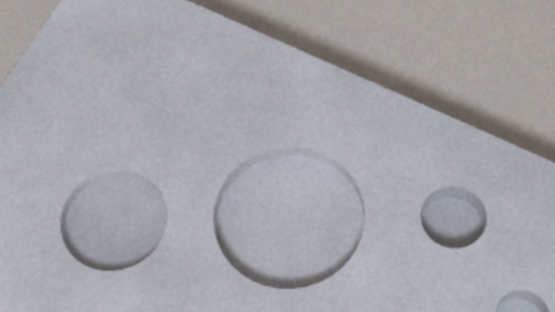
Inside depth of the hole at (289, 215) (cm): 0.7
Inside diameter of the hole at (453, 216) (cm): 1.8
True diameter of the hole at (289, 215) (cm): 4.2
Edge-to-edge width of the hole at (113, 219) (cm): 3.0
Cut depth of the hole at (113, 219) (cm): 0.5
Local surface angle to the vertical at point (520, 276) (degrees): 90
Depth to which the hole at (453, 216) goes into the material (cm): 0.9
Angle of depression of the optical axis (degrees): 67
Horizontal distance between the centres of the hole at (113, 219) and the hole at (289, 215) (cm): 4.9
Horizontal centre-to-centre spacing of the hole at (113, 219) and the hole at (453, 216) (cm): 9.5
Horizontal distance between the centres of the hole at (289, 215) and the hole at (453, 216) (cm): 4.6
